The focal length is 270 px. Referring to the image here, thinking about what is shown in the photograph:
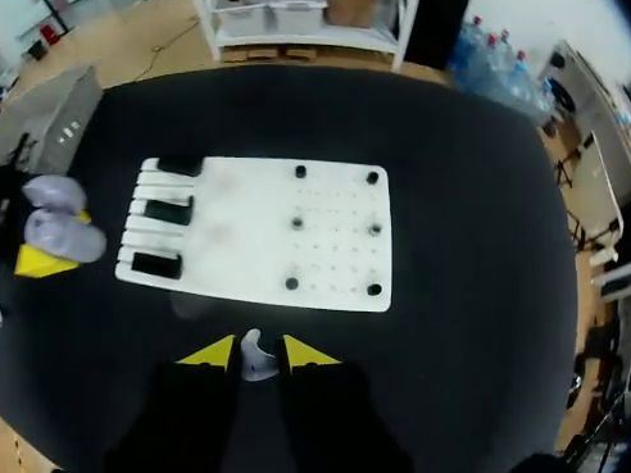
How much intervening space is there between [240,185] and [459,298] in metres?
0.276

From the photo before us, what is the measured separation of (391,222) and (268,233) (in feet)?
0.436

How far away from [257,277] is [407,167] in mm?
218

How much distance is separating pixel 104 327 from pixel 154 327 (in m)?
0.072

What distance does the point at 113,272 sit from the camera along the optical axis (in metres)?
0.249

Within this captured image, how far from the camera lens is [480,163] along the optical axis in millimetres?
328

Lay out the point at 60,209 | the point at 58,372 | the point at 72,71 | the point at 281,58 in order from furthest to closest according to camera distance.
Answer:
1. the point at 281,58
2. the point at 72,71
3. the point at 58,372
4. the point at 60,209

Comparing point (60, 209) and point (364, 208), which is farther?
point (364, 208)

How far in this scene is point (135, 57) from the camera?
1.441 m

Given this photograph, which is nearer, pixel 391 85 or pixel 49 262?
pixel 49 262

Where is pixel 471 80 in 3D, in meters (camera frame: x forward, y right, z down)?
(1.291, 1.028, -0.963)

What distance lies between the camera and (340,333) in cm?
25.3

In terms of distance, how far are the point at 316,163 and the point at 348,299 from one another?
0.497 feet

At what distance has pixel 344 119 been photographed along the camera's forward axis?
32.8cm

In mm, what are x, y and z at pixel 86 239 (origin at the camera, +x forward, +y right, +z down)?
(103, -116, 1)

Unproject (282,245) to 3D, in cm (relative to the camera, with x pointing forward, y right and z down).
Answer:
(26.8, -3.2, 0.9)

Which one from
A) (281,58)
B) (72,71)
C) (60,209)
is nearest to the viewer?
(60,209)

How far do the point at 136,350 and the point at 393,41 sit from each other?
1.854 meters

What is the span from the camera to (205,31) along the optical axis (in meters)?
1.160

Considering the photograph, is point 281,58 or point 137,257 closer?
point 137,257

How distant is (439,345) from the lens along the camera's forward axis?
0.254 metres

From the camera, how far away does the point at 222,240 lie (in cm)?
26.6

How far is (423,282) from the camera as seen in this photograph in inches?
10.76
